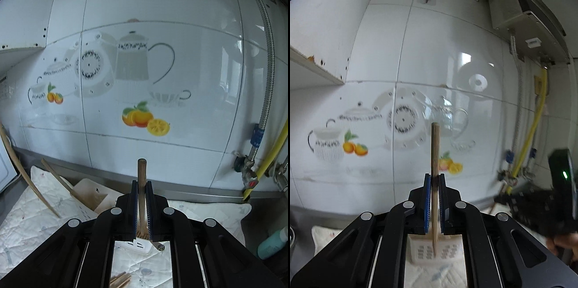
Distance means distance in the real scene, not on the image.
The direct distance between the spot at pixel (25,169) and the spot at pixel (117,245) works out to 56.7 centimetres.
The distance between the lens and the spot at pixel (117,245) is 25.9 centimetres.
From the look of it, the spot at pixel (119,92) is 25.5 centimetres from the camera.
